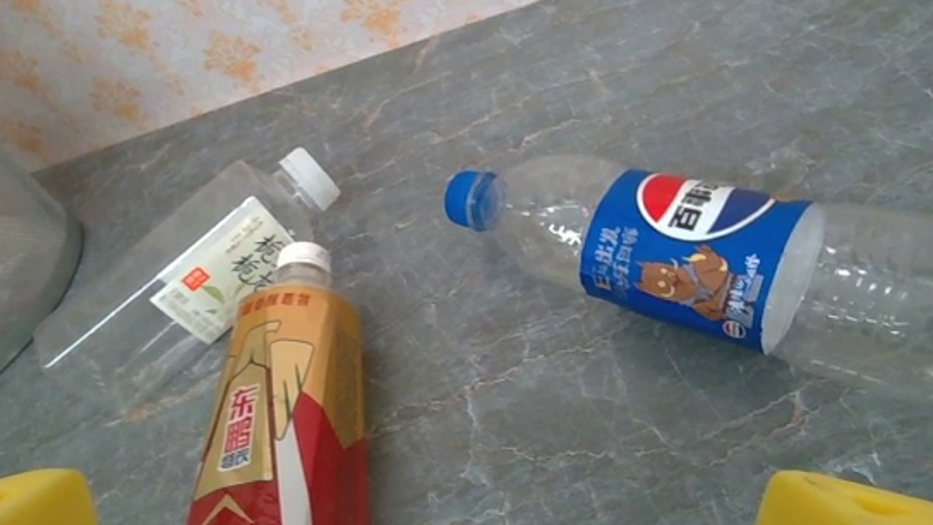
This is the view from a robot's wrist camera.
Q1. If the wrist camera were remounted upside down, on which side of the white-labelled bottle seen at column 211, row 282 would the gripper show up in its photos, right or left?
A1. left

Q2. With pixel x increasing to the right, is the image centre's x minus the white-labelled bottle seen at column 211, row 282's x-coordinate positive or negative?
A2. positive

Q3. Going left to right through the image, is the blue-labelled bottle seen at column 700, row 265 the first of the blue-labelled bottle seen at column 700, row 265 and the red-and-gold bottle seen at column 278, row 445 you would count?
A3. no

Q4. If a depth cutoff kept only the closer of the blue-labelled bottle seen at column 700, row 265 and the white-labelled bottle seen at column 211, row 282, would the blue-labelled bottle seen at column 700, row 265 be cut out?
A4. no

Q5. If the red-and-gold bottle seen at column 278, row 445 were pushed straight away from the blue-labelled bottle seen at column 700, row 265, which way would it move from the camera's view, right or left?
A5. left

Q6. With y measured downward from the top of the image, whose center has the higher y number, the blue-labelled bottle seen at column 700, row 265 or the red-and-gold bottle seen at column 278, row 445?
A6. the red-and-gold bottle

